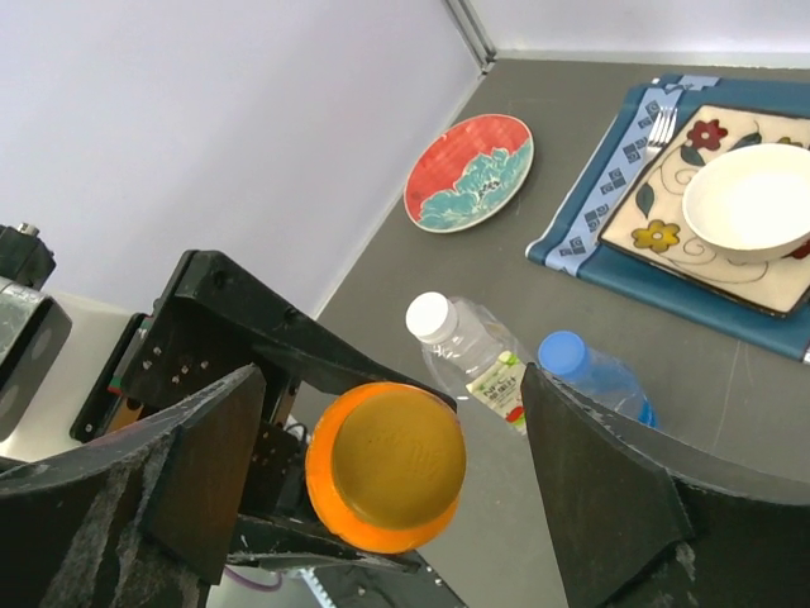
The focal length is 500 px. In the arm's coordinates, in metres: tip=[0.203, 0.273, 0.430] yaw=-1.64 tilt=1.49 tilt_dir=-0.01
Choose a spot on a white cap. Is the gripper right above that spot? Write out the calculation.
White cap: at (432, 317)
Where the gripper would land: (456, 419)
Gap right in the image ≈ -0.084 m
Gap up in the image ≈ 0.150 m
Image right, in the arm's axes = (cos(yaw), sin(yaw)) = (cos(-1.64), sin(-1.64)) = (-0.069, -0.998)
Image up, in the arm's axes = (-sin(yaw), cos(yaw)) = (0.998, -0.069)
Move = gap right × image right + gap up × image up = -0.084 × (-0.069, -0.998) + 0.150 × (0.998, -0.069) = (0.155, 0.073) m
Target = tip + move = (0.203, 0.273) + (0.155, 0.073) = (0.358, 0.346) m
Length of the move = √(0.155² + 0.073²) = 0.171 m
Lined up (within 0.02 m)? 0.171 ≥ 0.02, so no
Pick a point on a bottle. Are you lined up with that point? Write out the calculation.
Bottle: at (591, 373)
Where the gripper would land: (456, 419)
Gap right in the image ≈ 0.021 m
Gap up in the image ≈ 0.087 m
Image right, in the arm's axes = (cos(yaw), sin(yaw)) = (cos(-1.64), sin(-1.64)) = (-0.069, -0.998)
Image up, in the arm's axes = (-sin(yaw), cos(yaw)) = (0.998, -0.069)
Move = gap right × image right + gap up × image up = 0.021 × (-0.069, -0.998) + 0.087 × (0.998, -0.069) = (0.085, -0.027) m
Target = tip + move = (0.203, 0.273) + (0.085, -0.027) = (0.288, 0.246) m
Length of the move = √(0.085² + (-0.027)²) = 0.089 m
Lined up (within 0.02 m)? 0.089 ≥ 0.02, so no
